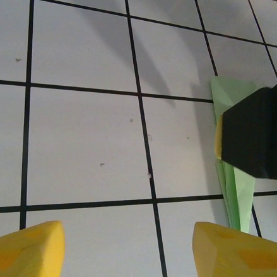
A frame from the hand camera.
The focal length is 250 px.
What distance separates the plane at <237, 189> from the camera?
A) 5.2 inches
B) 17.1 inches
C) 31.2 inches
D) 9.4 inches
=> D)
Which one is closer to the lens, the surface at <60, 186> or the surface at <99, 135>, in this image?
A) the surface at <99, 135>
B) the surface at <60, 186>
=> B)
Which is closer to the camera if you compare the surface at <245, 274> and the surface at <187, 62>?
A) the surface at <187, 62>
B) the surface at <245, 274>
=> B)
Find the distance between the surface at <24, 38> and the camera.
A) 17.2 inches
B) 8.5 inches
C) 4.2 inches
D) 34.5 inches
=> B)
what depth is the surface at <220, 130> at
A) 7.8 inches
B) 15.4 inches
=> A)
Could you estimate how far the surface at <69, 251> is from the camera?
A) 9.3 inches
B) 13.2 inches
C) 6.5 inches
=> C)
